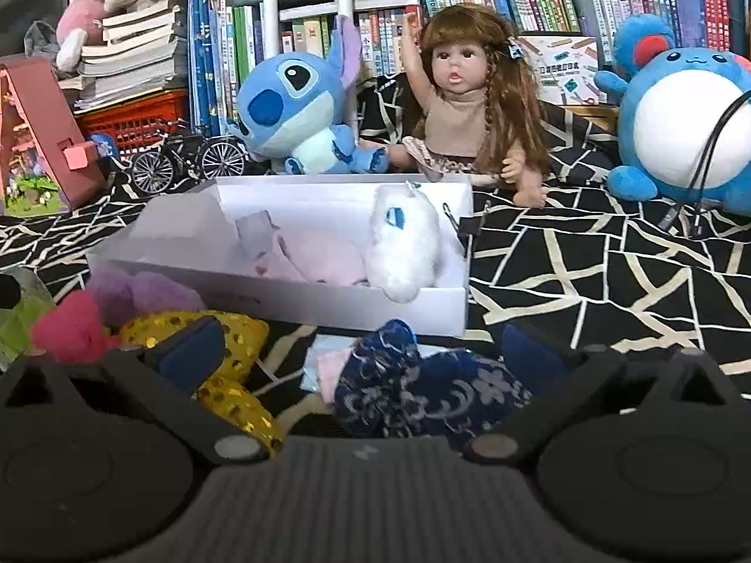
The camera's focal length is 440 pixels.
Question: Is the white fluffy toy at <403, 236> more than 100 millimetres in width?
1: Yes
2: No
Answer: 2: No

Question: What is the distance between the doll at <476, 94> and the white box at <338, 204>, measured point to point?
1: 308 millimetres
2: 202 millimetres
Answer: 2: 202 millimetres

